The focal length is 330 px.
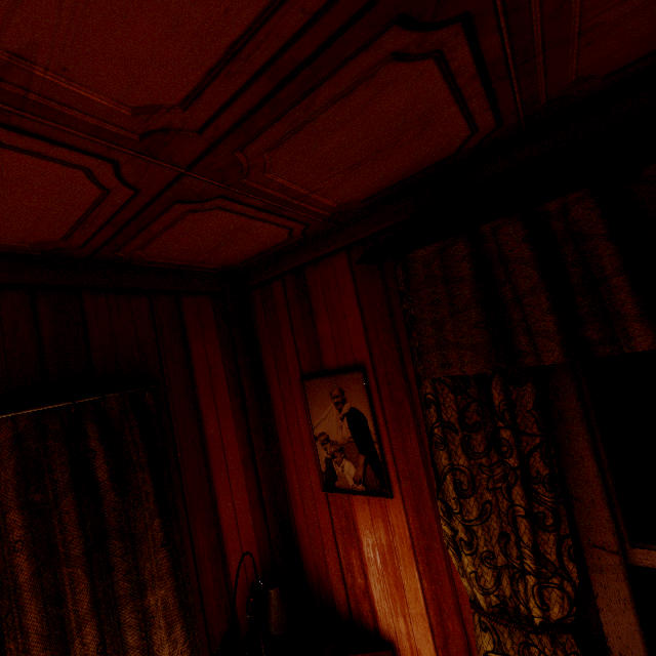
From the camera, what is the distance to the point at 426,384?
4.20 feet

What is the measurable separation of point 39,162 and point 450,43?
1031 mm

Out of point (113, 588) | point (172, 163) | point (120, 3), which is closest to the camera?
point (120, 3)

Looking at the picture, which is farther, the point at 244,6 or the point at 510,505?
the point at 510,505

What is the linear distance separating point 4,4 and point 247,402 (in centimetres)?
179

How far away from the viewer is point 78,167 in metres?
0.87

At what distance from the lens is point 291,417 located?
1926 mm

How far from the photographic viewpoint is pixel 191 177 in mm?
1019

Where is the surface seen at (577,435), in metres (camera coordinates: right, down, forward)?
(0.86, 0.37, 1.13)

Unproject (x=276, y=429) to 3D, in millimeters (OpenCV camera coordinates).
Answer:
(-316, 623, 2004)

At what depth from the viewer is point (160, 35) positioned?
59 centimetres

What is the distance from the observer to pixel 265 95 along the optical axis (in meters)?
0.77

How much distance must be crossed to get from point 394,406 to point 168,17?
146 cm

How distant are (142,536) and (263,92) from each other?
158 cm

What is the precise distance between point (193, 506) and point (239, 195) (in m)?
1.48

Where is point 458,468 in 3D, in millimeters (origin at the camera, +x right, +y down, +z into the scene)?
(485, 523, 1218)

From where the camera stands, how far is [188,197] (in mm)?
1121

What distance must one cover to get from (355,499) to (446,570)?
19.4 inches

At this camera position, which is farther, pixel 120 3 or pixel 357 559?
pixel 357 559

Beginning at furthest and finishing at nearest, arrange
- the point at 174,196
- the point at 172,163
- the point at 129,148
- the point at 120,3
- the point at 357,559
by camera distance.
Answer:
the point at 357,559, the point at 174,196, the point at 172,163, the point at 129,148, the point at 120,3

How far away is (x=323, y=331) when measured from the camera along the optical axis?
176 centimetres

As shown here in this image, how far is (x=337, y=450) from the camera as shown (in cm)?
174

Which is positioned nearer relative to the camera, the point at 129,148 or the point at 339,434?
the point at 129,148
